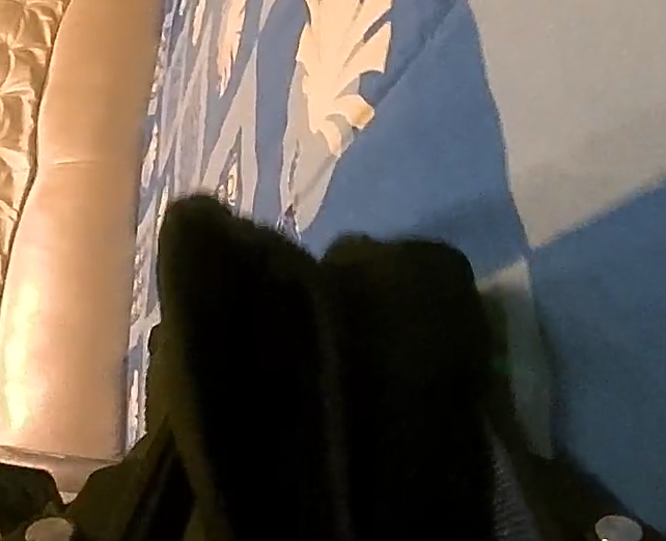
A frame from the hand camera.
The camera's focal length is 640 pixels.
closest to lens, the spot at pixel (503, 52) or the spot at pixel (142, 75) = spot at pixel (503, 52)
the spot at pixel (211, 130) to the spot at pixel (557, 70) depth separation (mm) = 458
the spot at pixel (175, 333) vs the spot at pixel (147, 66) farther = spot at pixel (147, 66)
